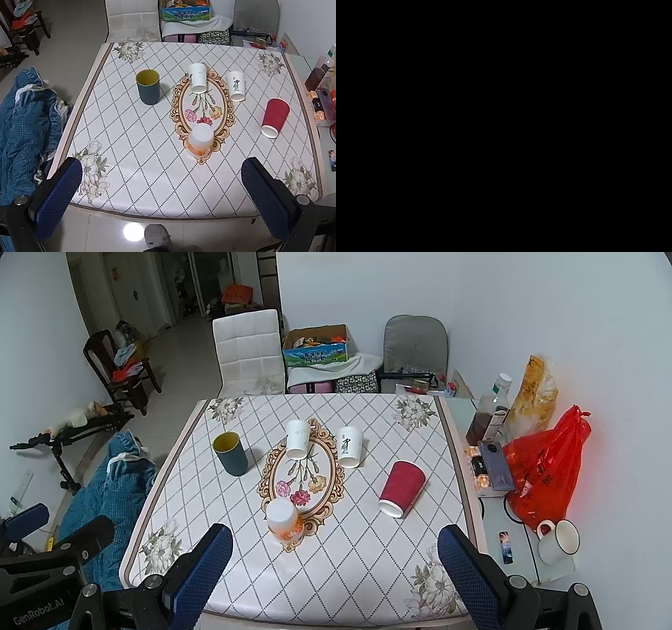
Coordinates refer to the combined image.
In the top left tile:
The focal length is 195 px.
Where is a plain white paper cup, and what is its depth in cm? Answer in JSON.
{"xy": [197, 78], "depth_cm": 64.4}
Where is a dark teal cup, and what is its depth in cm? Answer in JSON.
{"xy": [148, 87], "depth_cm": 56.9}
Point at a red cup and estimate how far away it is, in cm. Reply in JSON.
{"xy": [275, 118], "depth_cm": 52.0}
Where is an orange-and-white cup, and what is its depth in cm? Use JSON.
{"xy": [200, 141], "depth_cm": 47.3}
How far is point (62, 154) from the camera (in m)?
0.543
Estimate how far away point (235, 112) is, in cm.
62.2
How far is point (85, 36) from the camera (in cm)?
220.7
